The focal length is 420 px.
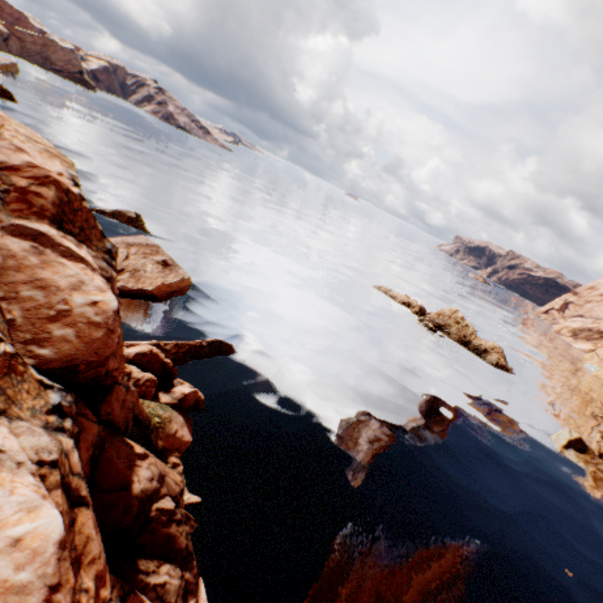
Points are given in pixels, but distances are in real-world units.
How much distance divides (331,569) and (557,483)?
54.0ft

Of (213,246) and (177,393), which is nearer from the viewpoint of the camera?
(177,393)

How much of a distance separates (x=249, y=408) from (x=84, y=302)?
914 cm

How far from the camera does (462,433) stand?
21020 millimetres

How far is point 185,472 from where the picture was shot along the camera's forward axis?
1146cm

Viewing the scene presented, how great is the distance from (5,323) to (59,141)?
4544 cm

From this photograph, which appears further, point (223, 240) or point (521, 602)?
point (223, 240)

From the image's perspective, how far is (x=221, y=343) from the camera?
1841 centimetres

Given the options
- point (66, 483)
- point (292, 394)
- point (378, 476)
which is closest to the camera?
point (66, 483)

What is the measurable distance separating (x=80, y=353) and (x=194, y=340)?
1167 cm

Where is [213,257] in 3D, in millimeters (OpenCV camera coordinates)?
(-6133, -3047, 31566)

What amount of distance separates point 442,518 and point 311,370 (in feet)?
30.1

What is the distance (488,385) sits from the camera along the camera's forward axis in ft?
102

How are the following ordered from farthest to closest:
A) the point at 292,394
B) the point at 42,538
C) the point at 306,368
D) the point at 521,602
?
the point at 306,368
the point at 292,394
the point at 521,602
the point at 42,538

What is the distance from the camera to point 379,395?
21225 mm

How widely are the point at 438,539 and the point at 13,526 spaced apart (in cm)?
1274

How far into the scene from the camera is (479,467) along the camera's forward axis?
18326mm

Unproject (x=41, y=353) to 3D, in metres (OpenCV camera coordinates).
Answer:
(-3.92, 0.84, 6.77)

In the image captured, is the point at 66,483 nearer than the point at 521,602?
Yes

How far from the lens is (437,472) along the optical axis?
1646 centimetres

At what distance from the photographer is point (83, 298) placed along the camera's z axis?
7.40 m

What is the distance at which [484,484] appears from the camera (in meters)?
17.1

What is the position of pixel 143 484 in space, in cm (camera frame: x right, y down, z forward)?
(-309, 365, 831)
